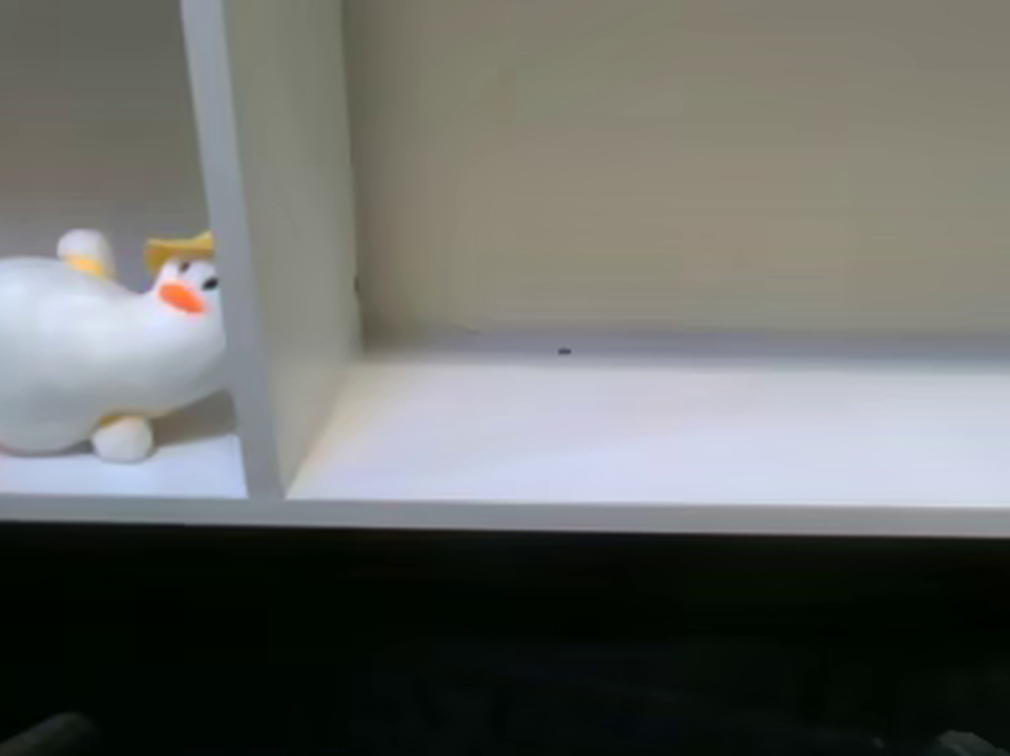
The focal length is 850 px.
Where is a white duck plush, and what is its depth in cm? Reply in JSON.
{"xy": [81, 359], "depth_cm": 30.0}
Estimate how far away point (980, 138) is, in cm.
42.8
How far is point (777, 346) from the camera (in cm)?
46.3
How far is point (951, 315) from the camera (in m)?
0.473
